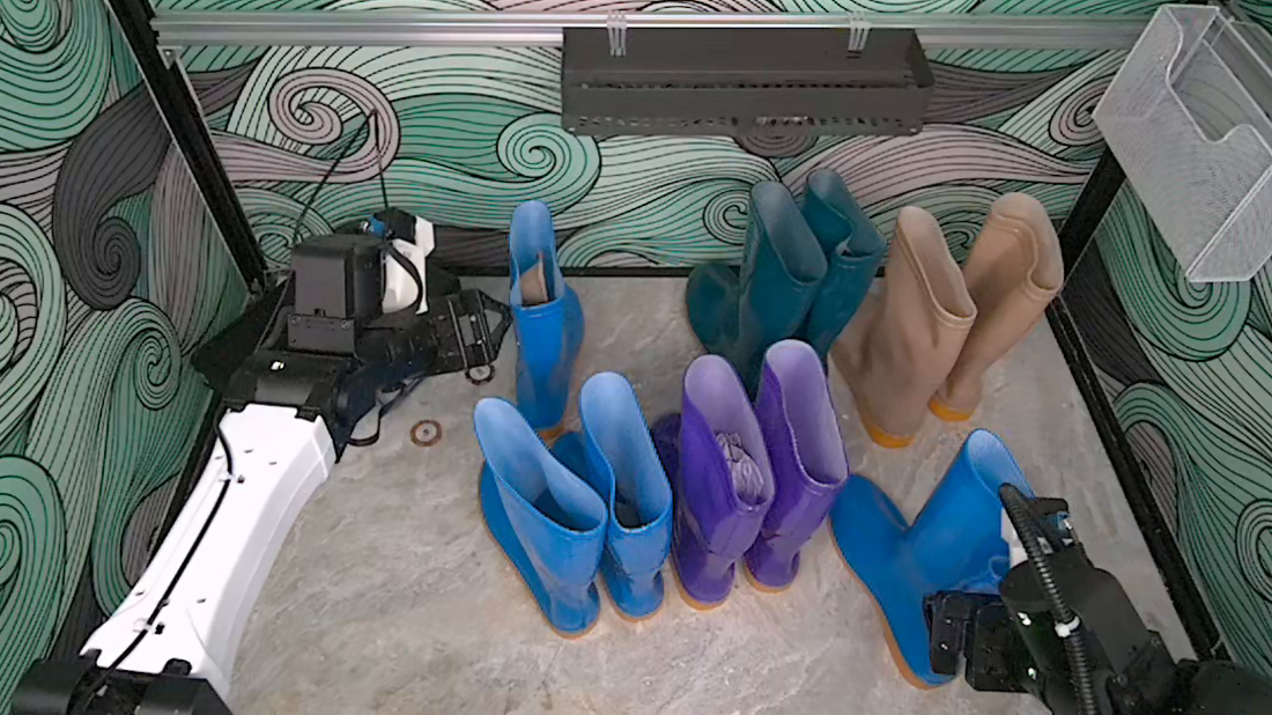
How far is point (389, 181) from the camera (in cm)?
114.7
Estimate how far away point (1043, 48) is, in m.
1.015
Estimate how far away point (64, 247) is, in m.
0.859
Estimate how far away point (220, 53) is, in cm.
101.6
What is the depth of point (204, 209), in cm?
114.3
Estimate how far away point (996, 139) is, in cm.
112.1
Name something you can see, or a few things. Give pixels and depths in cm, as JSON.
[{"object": "teal boot lying centre", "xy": [850, 258], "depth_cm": 89.0}, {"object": "beige boot lying centre", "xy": [1019, 258], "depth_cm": 91.8}, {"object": "small blue boot orange sole", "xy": [549, 318], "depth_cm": 85.1}, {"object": "large blue boot front", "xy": [638, 532], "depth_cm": 67.8}, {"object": "blue boot", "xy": [548, 532], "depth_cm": 69.4}, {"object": "beige boot standing back", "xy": [893, 354], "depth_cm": 95.7}]
